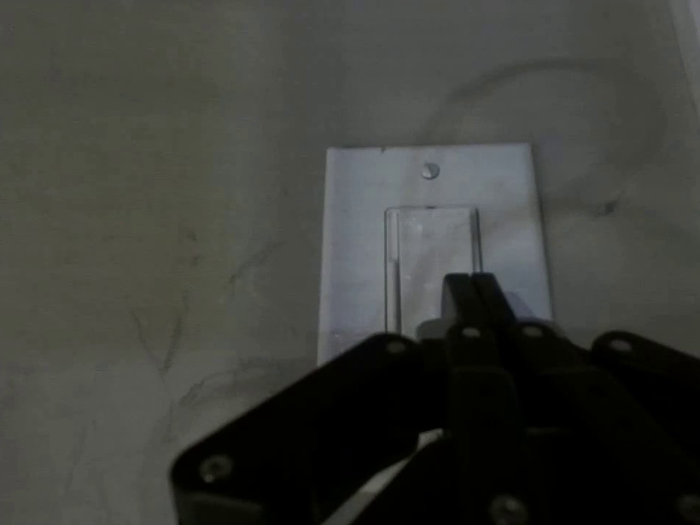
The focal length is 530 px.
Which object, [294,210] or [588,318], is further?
[294,210]

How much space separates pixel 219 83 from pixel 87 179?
0.221ft

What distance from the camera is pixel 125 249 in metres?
0.208

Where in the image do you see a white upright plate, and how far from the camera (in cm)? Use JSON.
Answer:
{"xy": [354, 241], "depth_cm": 19.8}

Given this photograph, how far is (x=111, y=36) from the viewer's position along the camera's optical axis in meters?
0.249

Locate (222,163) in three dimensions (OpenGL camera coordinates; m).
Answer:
(-0.051, 0.040, -0.219)

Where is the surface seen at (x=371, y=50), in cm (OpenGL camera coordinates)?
(1.0, 9.3, -23.6)

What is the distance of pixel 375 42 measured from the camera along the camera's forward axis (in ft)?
0.779

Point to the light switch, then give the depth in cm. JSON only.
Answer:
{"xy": [435, 241], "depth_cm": 19.4}

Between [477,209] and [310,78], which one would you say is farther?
[310,78]

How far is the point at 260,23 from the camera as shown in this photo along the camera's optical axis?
0.808 ft

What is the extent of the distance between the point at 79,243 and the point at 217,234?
53 mm

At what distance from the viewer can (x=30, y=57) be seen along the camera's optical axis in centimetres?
24.8

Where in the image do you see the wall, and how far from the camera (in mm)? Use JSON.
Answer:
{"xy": [92, 219], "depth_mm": 214}

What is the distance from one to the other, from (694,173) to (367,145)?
127 mm

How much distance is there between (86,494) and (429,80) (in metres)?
0.198

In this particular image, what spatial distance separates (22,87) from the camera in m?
0.242

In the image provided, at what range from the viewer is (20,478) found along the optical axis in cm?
17.9

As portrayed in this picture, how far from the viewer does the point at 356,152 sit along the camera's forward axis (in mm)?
214

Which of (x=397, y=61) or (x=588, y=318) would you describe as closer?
(x=588, y=318)
